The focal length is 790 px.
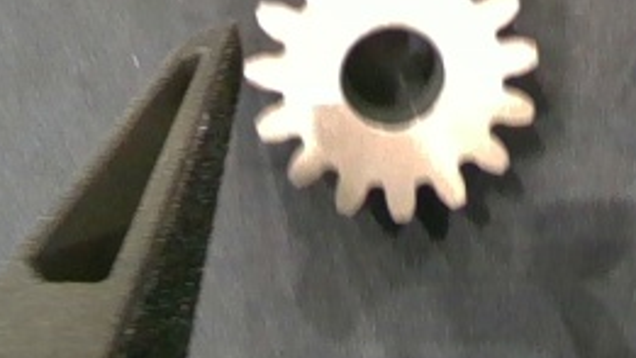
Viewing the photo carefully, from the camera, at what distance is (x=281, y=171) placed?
0.464 feet

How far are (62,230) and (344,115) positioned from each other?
45mm

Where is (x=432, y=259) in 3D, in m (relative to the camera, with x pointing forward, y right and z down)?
(0.145, 0.021, 0.014)

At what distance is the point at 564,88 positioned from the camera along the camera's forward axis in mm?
134

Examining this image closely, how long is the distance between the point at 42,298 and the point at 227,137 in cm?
4.0

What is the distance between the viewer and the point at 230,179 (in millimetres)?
143

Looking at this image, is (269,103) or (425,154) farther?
(269,103)

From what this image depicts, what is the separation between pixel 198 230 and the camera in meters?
0.10

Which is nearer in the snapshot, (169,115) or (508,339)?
(169,115)

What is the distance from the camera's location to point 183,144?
9.5 centimetres

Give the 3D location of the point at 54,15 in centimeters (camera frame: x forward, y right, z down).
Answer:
(13.7, -4.4, -2.8)

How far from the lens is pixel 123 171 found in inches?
3.79

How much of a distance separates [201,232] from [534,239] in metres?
0.07

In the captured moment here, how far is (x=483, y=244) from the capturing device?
0.14 meters

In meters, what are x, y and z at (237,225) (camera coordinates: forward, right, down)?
(0.145, -0.014, 0.008)

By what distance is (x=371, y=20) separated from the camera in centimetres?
11.5

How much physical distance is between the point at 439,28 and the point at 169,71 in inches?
1.54

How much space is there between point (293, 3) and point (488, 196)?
48mm

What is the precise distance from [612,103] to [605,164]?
0.01 m

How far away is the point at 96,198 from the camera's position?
9.2cm
